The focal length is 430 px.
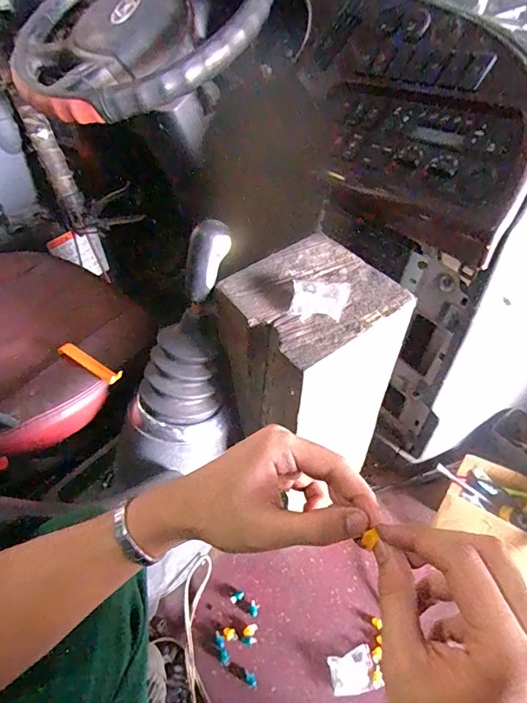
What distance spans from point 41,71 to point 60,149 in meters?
0.252

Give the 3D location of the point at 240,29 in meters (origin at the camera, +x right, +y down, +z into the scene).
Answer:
(-0.036, -0.481, 0.666)

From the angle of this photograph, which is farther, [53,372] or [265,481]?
[53,372]

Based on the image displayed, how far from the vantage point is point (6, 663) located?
11.40 inches

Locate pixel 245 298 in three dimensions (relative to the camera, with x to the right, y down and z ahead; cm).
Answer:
(-2.3, -6.9, 57.1)

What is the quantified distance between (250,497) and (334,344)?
278 millimetres

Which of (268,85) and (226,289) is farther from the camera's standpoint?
(268,85)

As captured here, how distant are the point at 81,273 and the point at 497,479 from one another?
38.31 inches

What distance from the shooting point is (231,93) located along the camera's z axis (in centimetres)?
87.1

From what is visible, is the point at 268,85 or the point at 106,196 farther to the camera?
the point at 106,196

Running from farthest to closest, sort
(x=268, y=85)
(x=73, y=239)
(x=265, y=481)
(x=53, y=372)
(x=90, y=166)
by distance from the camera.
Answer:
(x=73, y=239), (x=90, y=166), (x=268, y=85), (x=53, y=372), (x=265, y=481)

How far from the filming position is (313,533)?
0.264m

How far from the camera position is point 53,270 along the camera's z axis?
956mm

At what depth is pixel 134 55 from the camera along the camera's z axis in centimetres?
76.8

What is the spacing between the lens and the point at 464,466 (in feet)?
2.959

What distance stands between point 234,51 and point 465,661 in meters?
0.792

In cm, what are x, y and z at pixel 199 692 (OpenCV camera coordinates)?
(-9.9, 52.4, 64.7)

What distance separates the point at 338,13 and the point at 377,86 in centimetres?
17.4

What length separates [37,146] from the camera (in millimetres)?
1062

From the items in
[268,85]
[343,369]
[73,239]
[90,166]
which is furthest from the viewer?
[73,239]

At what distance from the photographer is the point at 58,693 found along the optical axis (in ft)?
1.172

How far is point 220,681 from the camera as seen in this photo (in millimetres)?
661

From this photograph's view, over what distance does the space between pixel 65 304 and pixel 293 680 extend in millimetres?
789
